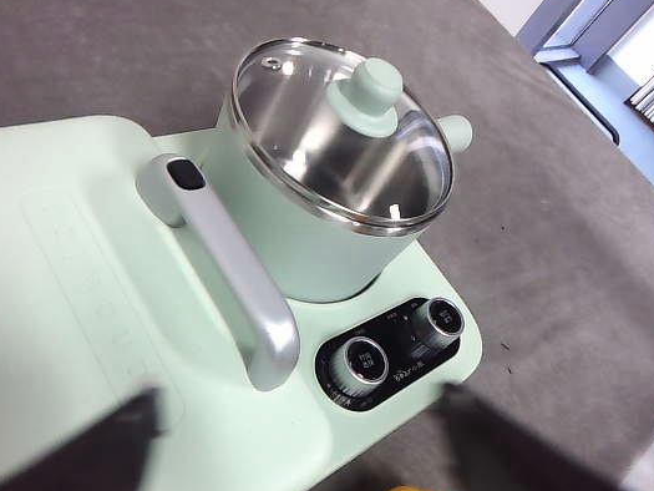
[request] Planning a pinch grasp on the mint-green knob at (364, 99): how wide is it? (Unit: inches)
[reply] 1.6 inches
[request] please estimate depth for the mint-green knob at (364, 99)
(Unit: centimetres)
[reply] 32.8 centimetres
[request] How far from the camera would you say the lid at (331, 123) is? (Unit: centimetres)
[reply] 33.4 centimetres
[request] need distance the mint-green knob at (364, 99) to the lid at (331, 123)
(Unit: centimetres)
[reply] 2.3 centimetres
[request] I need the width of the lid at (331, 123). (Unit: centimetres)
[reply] 10.0 centimetres
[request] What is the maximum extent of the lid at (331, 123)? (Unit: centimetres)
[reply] 15.2 centimetres
